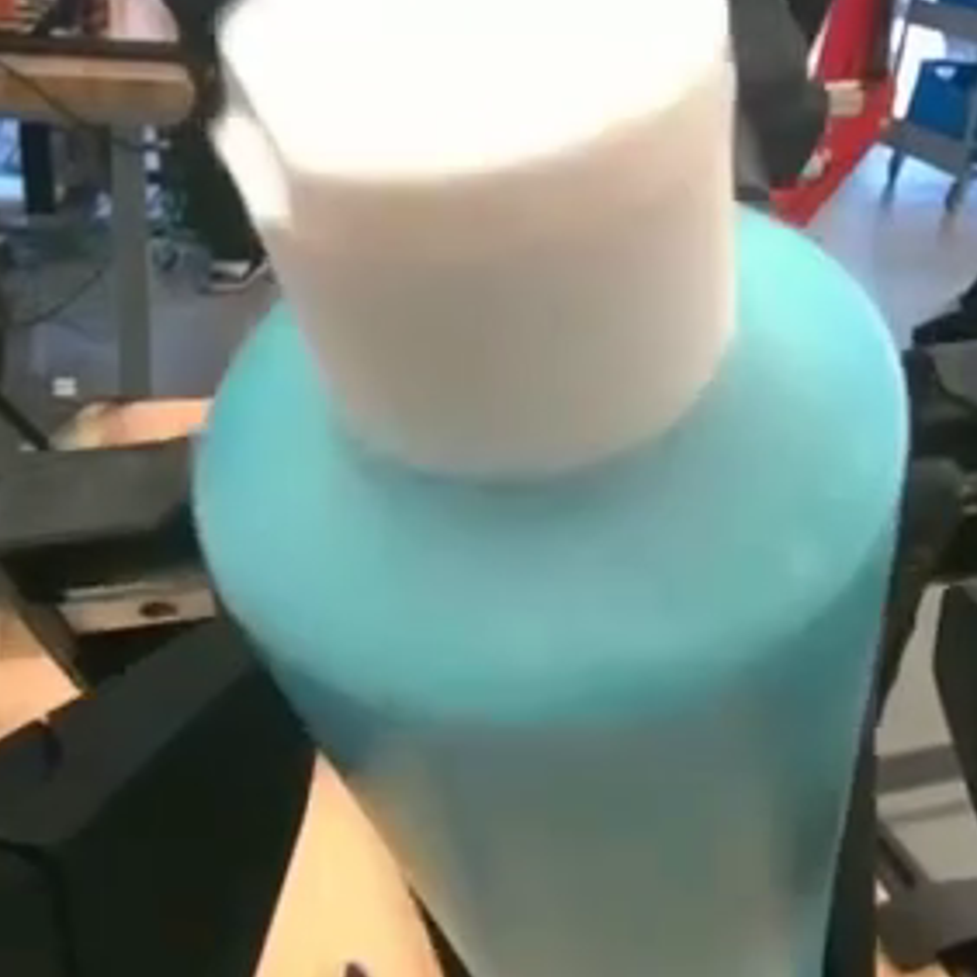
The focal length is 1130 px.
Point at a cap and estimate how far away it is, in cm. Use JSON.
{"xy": [472, 126], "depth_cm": 5.5}
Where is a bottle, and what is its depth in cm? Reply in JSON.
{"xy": [552, 472], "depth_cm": 6.6}
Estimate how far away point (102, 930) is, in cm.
6.1
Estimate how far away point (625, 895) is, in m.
0.087
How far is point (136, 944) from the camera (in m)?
0.065
